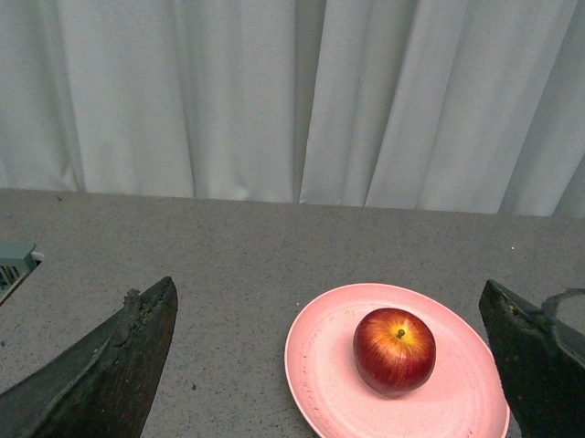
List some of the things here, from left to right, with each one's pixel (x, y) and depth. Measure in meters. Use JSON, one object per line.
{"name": "red apple", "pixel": [394, 350], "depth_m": 0.336}
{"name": "pink plate", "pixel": [463, 396], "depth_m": 0.374}
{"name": "white curtain", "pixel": [478, 106], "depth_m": 0.593}

